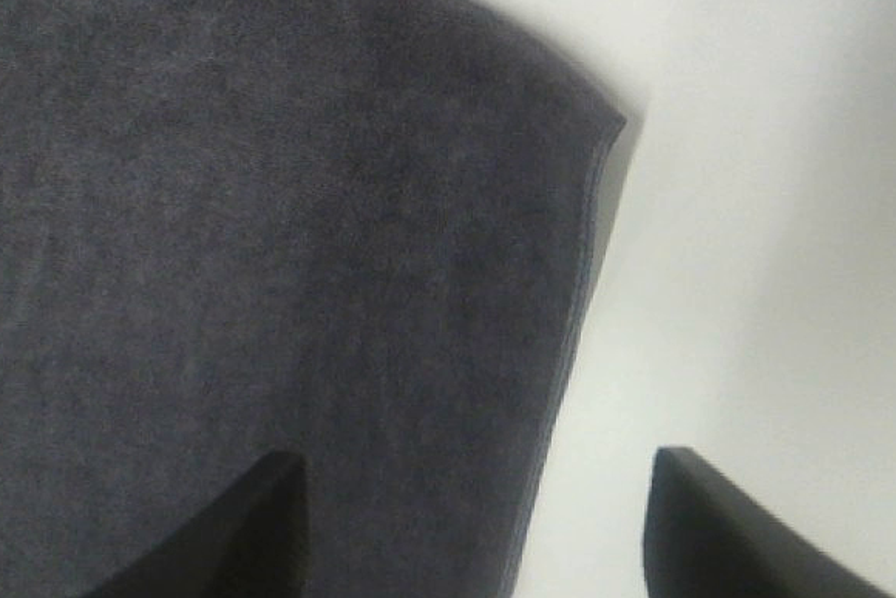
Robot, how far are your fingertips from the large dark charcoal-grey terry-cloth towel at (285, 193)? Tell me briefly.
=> About 198 millimetres.
